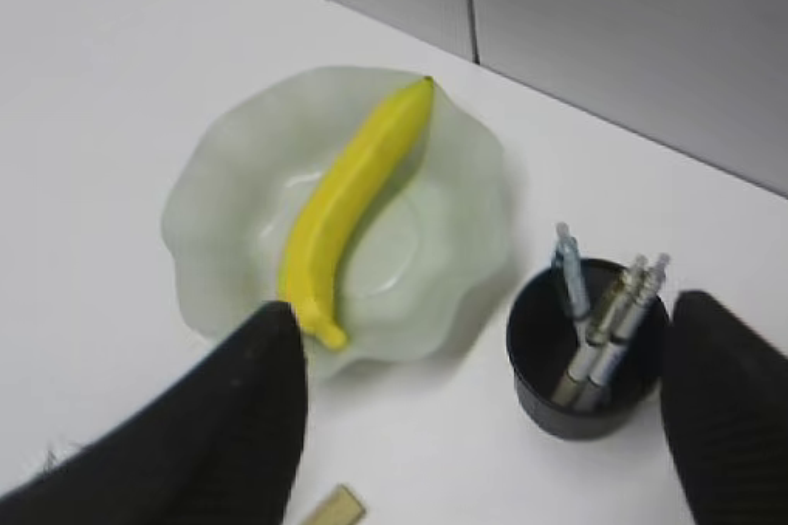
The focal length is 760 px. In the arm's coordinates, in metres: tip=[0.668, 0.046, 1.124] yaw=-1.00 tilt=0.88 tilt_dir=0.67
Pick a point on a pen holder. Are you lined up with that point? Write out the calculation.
Pen holder: at (587, 391)
Spot straight below the gripper: (546, 506)
Error right in the image ≈ 0.028 m
Error up in the image ≈ 0.056 m
Image right, in the arm's axes = (cos(yaw), sin(yaw)) = (cos(-1.00), sin(-1.00)) = (0.540, -0.841)
Image up, in the arm's axes = (-sin(yaw), cos(yaw)) = (0.841, 0.540)
Move = error right · image right + error up · image up = 0.028 · (0.540, -0.841) + 0.056 · (0.841, 0.540) = (0.062, 0.007) m
Goal = tip + move = (0.668, 0.046) + (0.062, 0.007) = (0.730, 0.053) m
Length of the move = √(0.062² + 0.007²) = 0.062 m
Lined up (within 0.02 m)? 0.062 ≥ 0.02, so no
